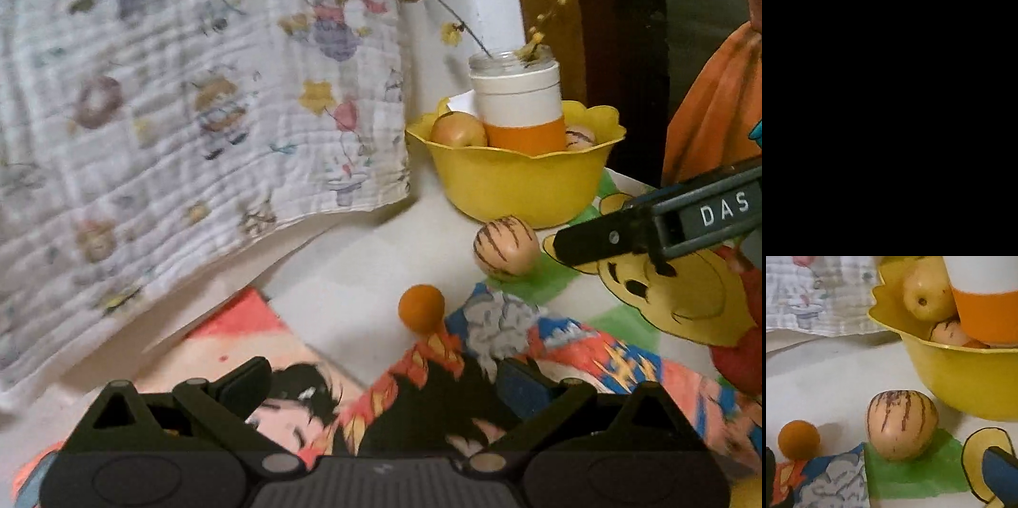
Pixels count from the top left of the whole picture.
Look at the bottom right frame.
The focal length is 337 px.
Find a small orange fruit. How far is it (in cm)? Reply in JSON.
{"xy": [798, 439], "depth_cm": 26.3}
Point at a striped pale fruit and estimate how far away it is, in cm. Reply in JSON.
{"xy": [902, 430], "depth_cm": 22.6}
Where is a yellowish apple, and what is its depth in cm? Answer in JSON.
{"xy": [926, 290], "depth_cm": 26.2}
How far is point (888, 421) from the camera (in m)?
0.23
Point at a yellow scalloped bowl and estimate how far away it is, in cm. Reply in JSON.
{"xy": [1009, 374], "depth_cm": 19.0}
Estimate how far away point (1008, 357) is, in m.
0.17
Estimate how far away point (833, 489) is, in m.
0.24
